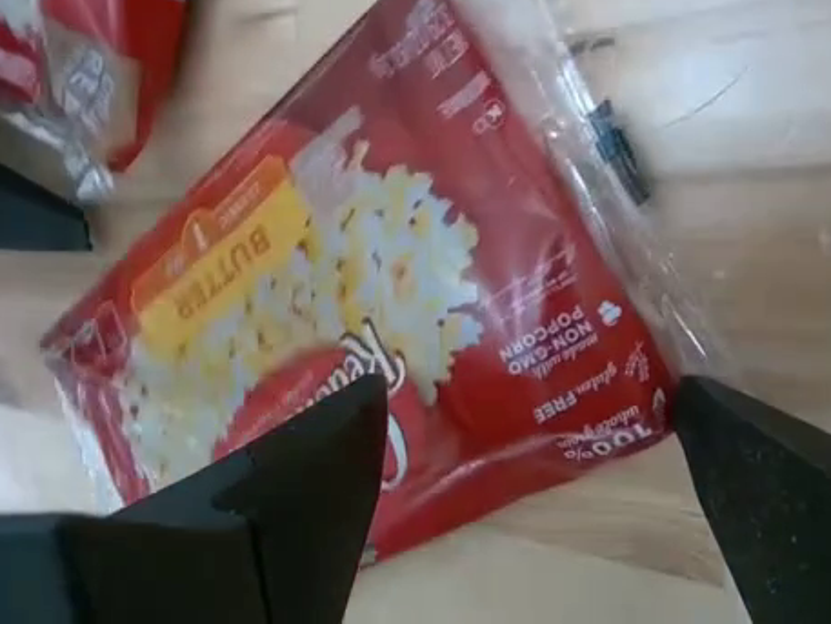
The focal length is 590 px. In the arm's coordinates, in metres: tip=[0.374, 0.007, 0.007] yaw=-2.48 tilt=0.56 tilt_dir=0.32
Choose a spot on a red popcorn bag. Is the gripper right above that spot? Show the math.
Red popcorn bag: at (66, 40)
Where the gripper would land: (556, 386)
Gap right in the image ≈ -0.132 m
Gap up in the image ≈ 0.076 m
Image right, in the arm's axes = (cos(yaw), sin(yaw)) = (cos(-2.48), sin(-2.48)) = (-0.789, -0.614)
Image up, in the arm's axes = (-sin(yaw), cos(yaw)) = (0.614, -0.789)
Move = gap right × image right + gap up × image up = -0.132 × (-0.789, -0.614) + 0.076 × (0.614, -0.789) = (0.151, 0.021) m
New position = tip + move = (0.374, 0.007) + (0.151, 0.021) = (0.525, 0.028) m
Distance to move = √(0.151² + 0.021²) = 0.152 m
Lined up (within 0.02 m)? 0.152 ≥ 0.02, so no
